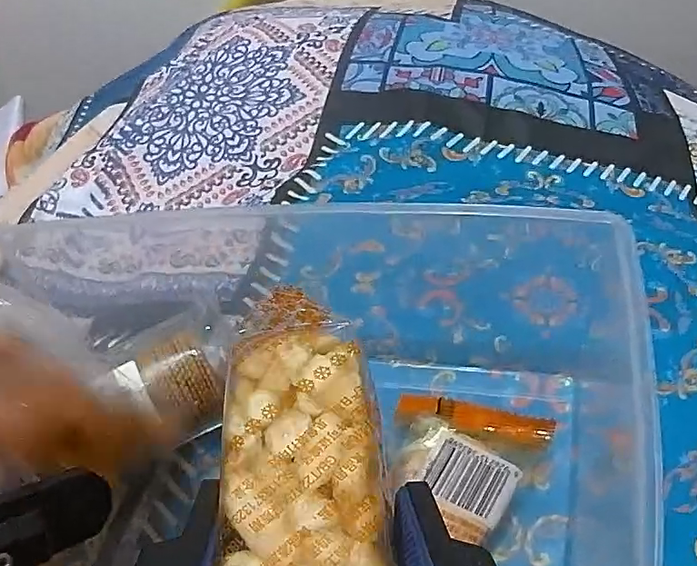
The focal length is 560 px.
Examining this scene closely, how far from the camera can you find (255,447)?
0.360 ft

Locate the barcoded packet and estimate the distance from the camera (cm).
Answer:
[467,471], 15.0 cm

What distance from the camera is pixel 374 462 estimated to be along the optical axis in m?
0.106

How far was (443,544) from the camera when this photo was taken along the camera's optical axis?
89mm

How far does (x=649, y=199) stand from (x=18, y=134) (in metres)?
0.720

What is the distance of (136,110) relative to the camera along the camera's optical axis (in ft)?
1.232

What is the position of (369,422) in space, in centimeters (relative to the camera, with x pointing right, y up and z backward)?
(0.4, -2.8, -11.2)

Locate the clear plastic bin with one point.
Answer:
(635,323)

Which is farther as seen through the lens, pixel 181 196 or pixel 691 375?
pixel 181 196

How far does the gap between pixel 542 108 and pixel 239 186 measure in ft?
0.629

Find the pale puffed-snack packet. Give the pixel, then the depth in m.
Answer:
(303, 480), 0.103 m

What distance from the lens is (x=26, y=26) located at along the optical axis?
3.927 ft

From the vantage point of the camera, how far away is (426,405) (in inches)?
6.95

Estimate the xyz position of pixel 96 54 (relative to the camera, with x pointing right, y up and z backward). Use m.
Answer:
(-0.625, 0.608, -1.260)

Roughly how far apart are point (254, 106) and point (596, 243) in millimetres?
261

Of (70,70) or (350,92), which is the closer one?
(350,92)

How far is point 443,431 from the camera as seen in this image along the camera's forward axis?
16.0 cm

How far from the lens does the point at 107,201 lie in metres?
0.322

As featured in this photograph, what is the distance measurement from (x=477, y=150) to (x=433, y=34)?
5.05 inches

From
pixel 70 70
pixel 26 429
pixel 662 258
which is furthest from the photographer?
pixel 70 70
